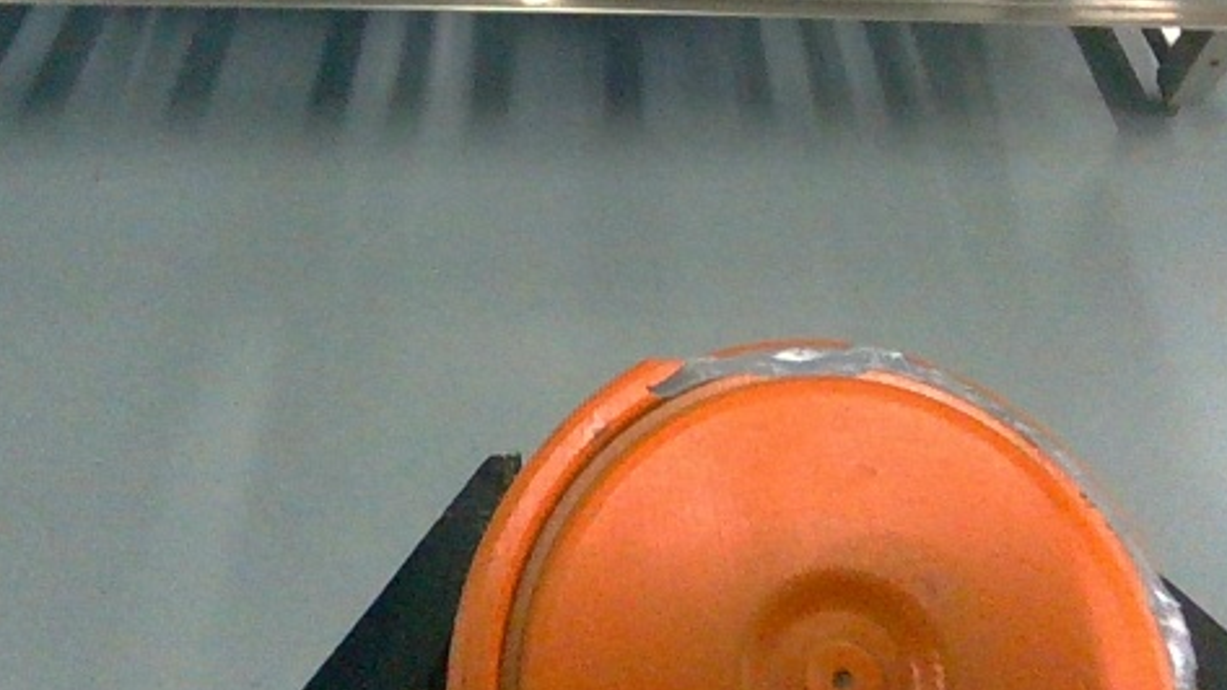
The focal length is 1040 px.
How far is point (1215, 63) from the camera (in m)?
1.30
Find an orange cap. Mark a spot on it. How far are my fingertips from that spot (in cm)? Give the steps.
Where the fingertips would meet: at (744, 502), depth ~ 10.1 cm
Orange cap: at (800, 605), depth ~ 6.4 cm
Ahead = object depth - fingertip depth = 6.4 - 10.1 = -3.7 cm
Right of the fingertips ~ 0.0 cm
Down from the fingertips ~ -0.2 cm
Total distance = sqrt(ahead**2 + right**2 + down**2) = sqrt((-3.7)**2 + 0.0**2 + (-0.2)**2) = 3.7 cm
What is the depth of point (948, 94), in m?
1.36
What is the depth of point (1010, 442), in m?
0.07
